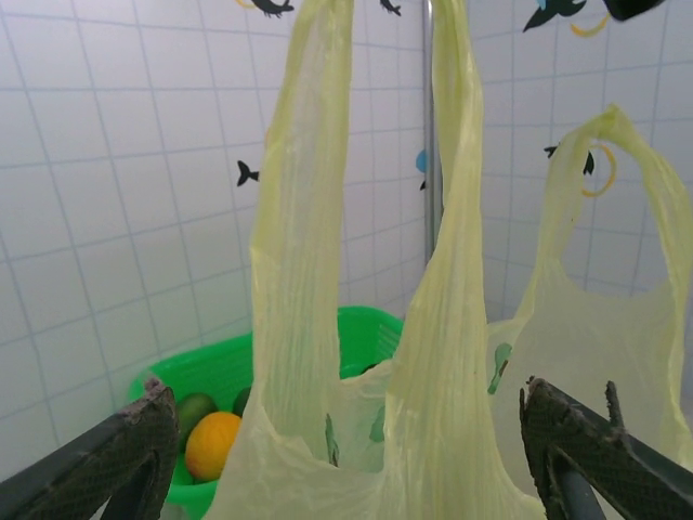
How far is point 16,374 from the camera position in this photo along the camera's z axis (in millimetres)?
464

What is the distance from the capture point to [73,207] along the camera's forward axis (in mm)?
473

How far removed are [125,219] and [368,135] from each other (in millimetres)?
425

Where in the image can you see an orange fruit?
(211,444)

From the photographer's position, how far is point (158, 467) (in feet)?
0.281

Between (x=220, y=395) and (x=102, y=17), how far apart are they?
0.485m

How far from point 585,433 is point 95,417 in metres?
0.603

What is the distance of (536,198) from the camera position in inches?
29.37

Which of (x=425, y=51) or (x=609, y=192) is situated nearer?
(x=609, y=192)

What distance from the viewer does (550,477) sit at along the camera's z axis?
84 millimetres

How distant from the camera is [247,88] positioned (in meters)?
0.586

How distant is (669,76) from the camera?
0.569 metres

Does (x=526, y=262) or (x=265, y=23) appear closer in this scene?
(x=265, y=23)

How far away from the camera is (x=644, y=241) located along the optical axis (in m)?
0.638

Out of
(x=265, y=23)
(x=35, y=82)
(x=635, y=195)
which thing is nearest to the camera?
(x=35, y=82)

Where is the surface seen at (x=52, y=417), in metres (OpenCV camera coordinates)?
(-0.346, 0.184, 0.496)

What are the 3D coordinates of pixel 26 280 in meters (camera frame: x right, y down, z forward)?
(-0.346, 0.019, 0.455)

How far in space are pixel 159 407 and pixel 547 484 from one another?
81 mm

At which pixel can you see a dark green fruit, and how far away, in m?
(193, 412), 0.525 m
